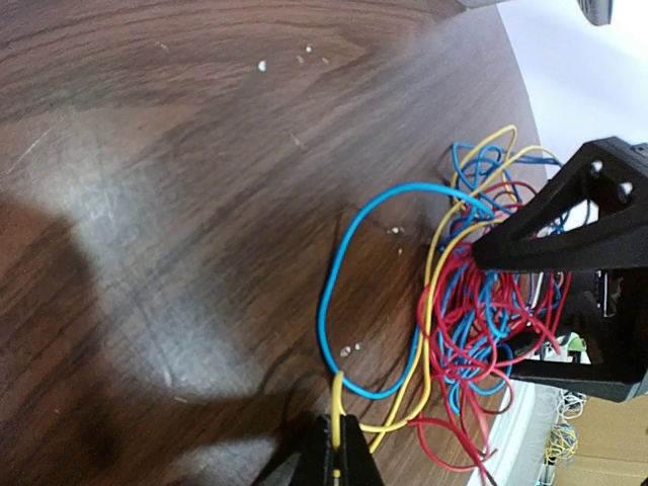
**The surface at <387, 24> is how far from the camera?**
The z-distance from the camera to the surface at <387, 24> is 13.3 centimetres.

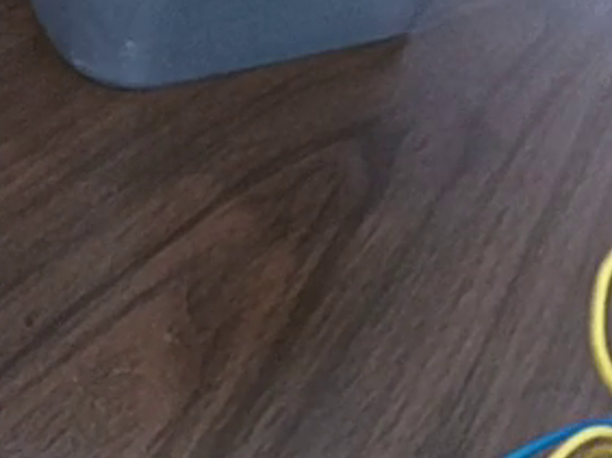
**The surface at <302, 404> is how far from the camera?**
The z-distance from the camera to the surface at <302, 404> is 14.2 centimetres.

